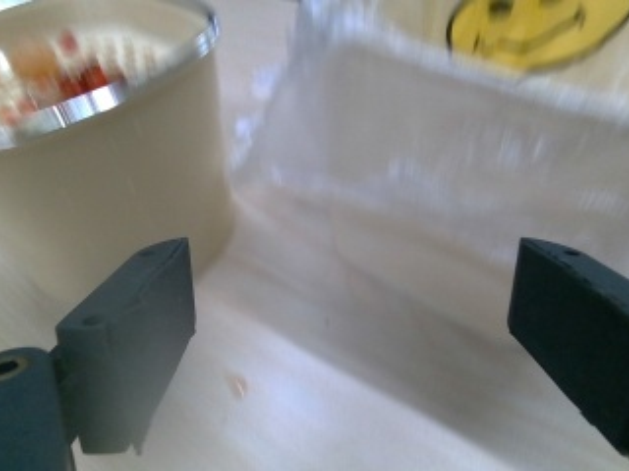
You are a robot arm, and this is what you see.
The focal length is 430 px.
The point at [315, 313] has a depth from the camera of 10.2 inches.
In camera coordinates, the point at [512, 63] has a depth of 10.3 inches.
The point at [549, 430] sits 8.3 inches from the camera.
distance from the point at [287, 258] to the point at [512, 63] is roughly 7.3 inches
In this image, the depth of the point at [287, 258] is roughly 11.3 inches.
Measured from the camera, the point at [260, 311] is 10.3 inches away.
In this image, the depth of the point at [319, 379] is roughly 9.1 inches.
